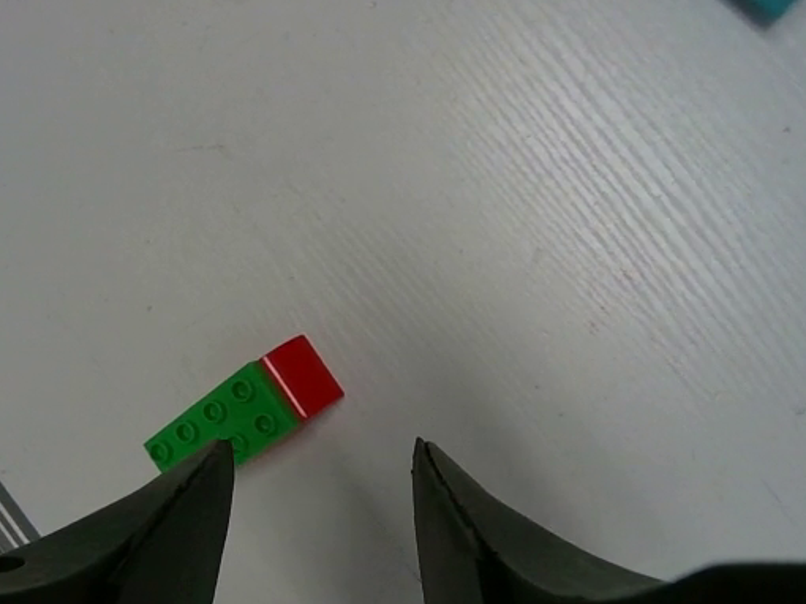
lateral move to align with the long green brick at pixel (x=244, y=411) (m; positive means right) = -0.036
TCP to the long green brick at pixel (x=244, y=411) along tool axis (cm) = 6.7
